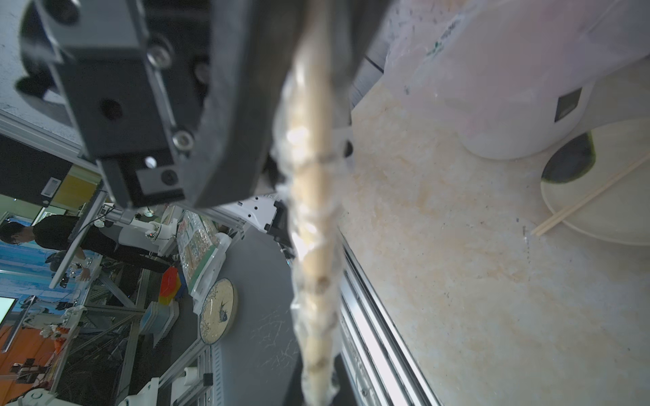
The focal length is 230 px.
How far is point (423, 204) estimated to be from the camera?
1.379 feet

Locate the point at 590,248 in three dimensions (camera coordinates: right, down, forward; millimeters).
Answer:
(320, 35, 271)

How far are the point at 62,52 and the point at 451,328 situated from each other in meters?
0.420

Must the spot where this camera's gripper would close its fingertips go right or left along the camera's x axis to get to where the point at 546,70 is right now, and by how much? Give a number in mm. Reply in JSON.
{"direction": "right", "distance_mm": 202}

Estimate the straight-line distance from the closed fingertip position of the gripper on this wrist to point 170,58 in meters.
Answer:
0.106

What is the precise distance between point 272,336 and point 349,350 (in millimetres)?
207

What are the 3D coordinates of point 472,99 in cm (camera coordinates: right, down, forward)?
(15.9, -11.4, 23.9)

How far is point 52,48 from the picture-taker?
6.3cm

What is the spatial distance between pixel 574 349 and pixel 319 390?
0.350 meters

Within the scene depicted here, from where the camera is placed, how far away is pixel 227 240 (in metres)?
0.748

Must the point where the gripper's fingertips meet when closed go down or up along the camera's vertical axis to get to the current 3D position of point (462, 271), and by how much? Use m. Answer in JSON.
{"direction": "down", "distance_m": 0.028}

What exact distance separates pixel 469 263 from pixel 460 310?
6.6cm

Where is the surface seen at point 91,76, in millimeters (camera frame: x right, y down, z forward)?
(-70, -40, 70)

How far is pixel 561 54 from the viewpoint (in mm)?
195

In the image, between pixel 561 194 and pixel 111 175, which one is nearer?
pixel 111 175

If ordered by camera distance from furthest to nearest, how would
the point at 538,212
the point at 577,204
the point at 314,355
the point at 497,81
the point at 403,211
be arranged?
the point at 403,211, the point at 538,212, the point at 577,204, the point at 497,81, the point at 314,355

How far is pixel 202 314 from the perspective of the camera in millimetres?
698

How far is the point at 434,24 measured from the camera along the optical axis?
219 millimetres

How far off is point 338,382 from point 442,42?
0.267m

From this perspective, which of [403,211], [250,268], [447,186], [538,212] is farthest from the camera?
[250,268]

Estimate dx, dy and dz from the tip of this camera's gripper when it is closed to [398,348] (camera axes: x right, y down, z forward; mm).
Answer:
(123, 147, 269)

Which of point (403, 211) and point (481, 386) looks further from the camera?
point (403, 211)

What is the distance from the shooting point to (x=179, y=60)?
64 millimetres

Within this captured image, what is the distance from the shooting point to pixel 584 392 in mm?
238

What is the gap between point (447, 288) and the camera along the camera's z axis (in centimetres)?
35.0

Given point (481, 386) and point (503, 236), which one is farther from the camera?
point (503, 236)

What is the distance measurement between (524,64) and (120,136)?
301 millimetres
